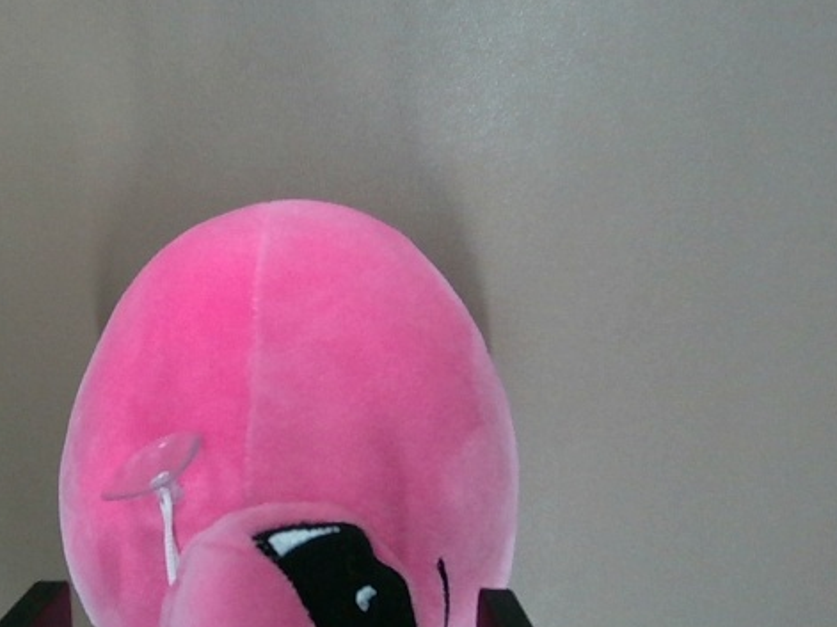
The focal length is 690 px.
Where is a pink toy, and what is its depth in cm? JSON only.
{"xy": [290, 416], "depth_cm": 16.1}
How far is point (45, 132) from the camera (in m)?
0.266
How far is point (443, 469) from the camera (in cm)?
17.0
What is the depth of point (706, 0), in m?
0.223
